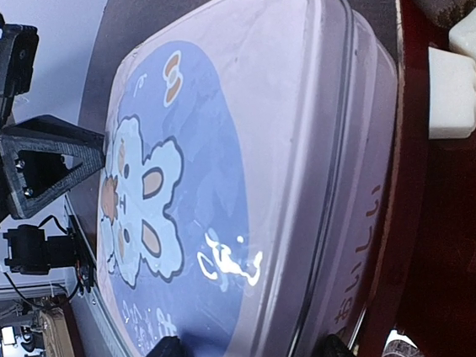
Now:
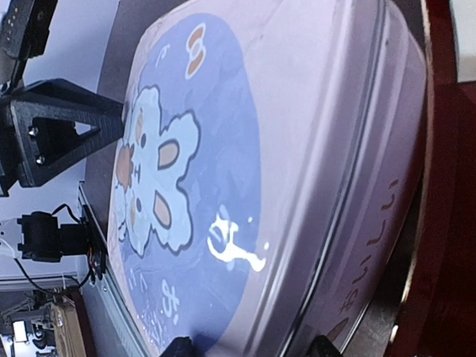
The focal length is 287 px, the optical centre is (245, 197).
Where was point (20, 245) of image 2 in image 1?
[7, 260]
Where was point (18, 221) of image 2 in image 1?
[4, 235]
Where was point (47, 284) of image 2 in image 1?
[35, 292]
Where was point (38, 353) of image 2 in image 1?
[27, 356]
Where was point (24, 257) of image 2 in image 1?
[12, 271]
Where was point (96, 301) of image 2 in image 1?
[85, 312]
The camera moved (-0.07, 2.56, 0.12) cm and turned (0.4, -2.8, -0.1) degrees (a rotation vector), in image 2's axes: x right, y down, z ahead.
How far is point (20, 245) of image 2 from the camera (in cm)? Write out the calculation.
In image 1: (7, 260)
Lens distortion: too large to triangulate
Depth by eye ≈ 38.0 cm
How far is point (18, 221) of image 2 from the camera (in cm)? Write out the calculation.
In image 1: (4, 235)
Lens distortion: too large to triangulate
Depth by eye ≈ 39.4 cm
